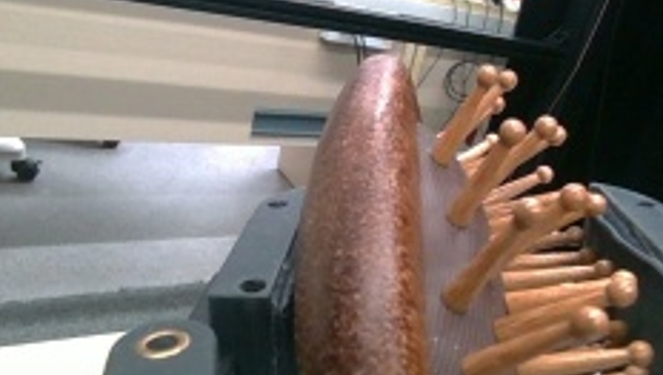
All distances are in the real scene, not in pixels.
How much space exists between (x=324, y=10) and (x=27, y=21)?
53.5 centimetres

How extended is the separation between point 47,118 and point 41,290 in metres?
0.353

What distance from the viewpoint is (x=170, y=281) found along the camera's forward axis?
143.4 cm

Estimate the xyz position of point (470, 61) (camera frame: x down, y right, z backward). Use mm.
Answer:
(-323, 359, -1573)

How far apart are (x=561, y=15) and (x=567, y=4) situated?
0.082 feet

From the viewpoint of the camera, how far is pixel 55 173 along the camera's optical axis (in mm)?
1770

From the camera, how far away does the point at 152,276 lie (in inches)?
56.82

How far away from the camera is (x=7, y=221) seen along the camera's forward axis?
151.8 cm

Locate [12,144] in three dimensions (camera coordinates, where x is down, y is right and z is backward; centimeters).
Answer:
(-10.9, -81.4, -167.9)

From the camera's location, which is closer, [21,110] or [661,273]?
[661,273]

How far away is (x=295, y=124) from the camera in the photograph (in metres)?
1.468

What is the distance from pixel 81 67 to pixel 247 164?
35.50 inches

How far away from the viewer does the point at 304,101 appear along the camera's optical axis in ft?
4.728

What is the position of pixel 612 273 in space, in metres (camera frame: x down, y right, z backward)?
(0.013, 0.043, -0.091)

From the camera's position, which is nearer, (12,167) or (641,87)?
(641,87)

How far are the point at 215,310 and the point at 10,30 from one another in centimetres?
122.5

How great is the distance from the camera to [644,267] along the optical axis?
84 mm

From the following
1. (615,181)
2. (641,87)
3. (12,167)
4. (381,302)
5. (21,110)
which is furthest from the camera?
(12,167)

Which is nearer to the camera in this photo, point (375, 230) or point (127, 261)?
point (375, 230)

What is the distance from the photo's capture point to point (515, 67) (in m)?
1.282

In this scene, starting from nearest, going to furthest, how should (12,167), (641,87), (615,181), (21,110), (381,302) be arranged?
(381,302), (21,110), (641,87), (615,181), (12,167)

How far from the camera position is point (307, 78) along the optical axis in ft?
4.629
